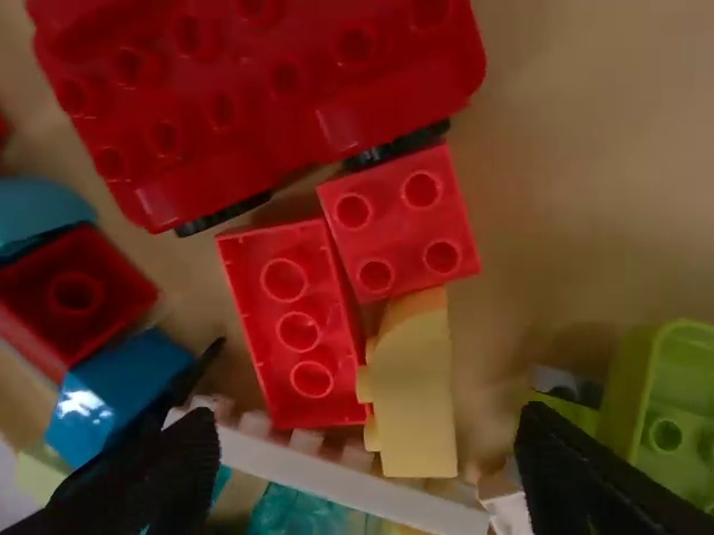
Estimate the camera's range to the spot at pixel (591, 266). Report lengths in centimeters. Answer: 12.3
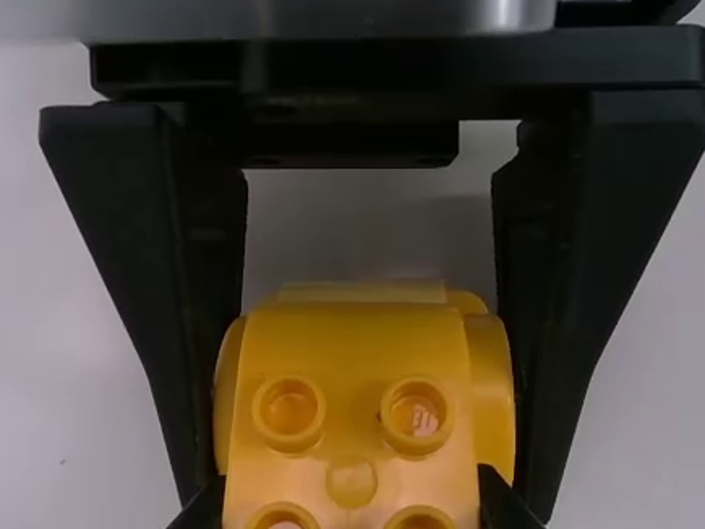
Estimate the camera's range to the spot at pixel (122, 317). Report lengths in centimeters. Answer: 10.0
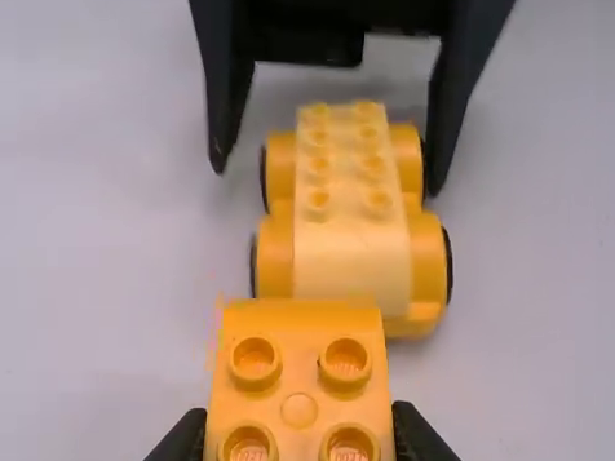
Estimate the camera's range to the spot at pixel (383, 369). Report lengths in centimeters. Answer: 9.4
